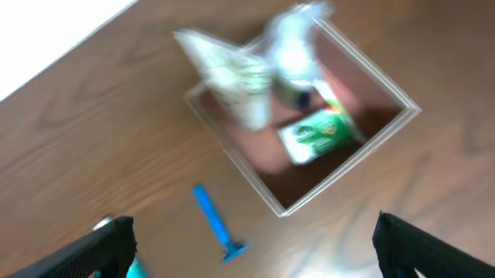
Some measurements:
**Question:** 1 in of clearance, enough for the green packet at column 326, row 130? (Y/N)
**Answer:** N

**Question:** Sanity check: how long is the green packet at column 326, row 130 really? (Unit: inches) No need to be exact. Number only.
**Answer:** 4

